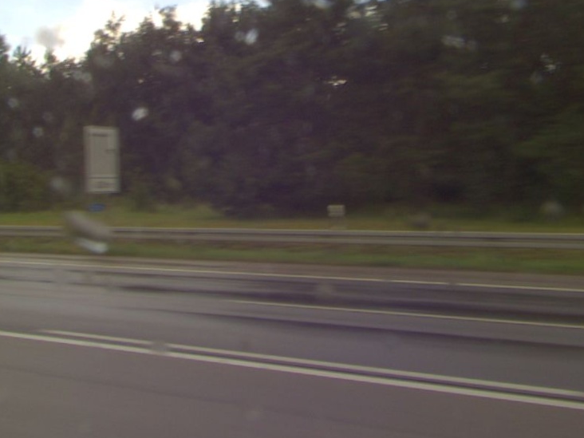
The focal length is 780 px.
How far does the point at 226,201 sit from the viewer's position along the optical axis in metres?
30.7

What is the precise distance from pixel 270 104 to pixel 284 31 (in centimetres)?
323

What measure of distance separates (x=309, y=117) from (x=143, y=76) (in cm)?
2548

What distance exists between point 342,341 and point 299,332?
708mm

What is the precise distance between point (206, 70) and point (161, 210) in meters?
18.2

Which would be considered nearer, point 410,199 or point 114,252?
point 114,252

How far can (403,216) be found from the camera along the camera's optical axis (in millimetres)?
29808

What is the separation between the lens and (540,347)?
8.17 metres

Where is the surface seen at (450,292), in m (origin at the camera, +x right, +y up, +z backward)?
(2.51, -1.12, -12.73)

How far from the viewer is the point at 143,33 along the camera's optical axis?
51626 mm

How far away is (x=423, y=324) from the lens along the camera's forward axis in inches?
377

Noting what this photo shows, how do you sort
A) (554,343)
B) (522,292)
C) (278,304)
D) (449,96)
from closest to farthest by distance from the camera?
(554,343) < (278,304) < (522,292) < (449,96)

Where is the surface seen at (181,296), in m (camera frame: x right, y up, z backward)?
(-1.74, -1.15, -12.15)

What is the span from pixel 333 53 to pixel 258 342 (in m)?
23.2

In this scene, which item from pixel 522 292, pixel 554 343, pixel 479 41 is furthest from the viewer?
pixel 479 41

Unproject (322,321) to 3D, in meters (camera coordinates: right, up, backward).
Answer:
(0.37, -1.22, -9.84)

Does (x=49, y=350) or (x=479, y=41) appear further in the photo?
(x=479, y=41)

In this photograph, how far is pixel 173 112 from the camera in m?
50.5

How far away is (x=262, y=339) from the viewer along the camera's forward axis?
8.41 m

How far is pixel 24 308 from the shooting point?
10762 millimetres

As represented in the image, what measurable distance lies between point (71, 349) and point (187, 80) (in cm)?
4225

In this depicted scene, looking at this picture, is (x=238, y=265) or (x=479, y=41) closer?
(x=238, y=265)

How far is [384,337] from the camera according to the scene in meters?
8.49
